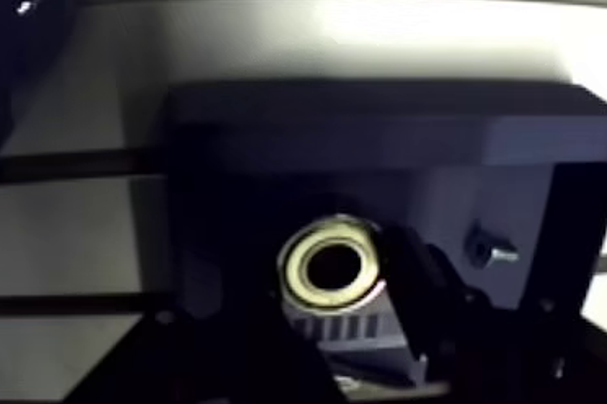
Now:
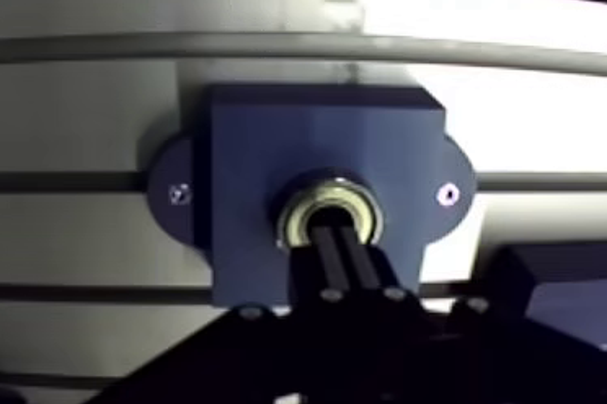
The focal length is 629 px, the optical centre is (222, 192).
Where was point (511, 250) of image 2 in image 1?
[176, 92]
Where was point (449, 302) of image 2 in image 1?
[112, 184]
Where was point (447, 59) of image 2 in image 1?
out of view
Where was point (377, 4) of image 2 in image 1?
out of view
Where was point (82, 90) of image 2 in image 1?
out of view
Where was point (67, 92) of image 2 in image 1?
out of view
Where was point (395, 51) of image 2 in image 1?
out of view
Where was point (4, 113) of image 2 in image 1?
out of view
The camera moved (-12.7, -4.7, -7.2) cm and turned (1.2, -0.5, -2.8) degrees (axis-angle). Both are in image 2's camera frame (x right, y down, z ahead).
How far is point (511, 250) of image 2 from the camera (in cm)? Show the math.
Same point in image 1: (176, 92)
Lens distortion: too large to triangulate
Depth: about 23.5 cm
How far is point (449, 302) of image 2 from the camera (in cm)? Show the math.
Same point in image 1: (112, 184)
Lens distortion: too large to triangulate
Depth: about 25.2 cm
